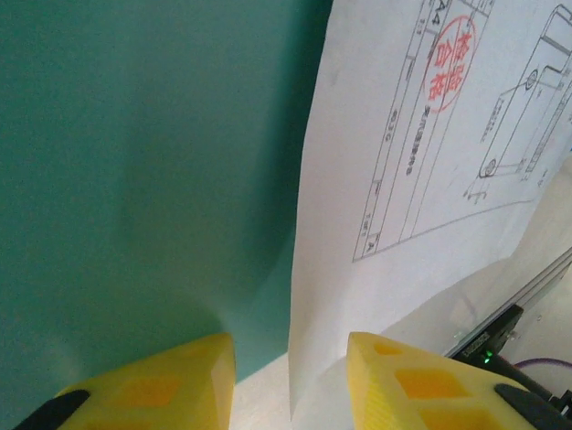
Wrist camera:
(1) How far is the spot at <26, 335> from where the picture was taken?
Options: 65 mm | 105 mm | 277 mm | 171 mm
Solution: 65 mm
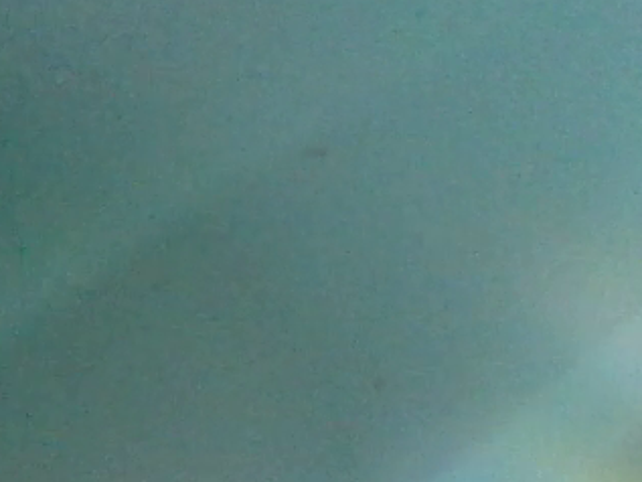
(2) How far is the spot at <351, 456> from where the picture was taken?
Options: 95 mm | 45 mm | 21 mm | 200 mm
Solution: 95 mm
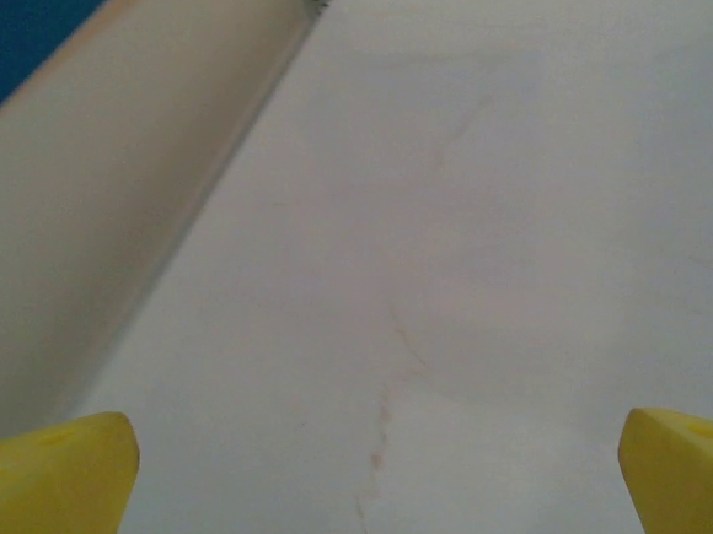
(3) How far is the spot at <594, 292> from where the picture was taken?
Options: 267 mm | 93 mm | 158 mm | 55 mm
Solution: 267 mm
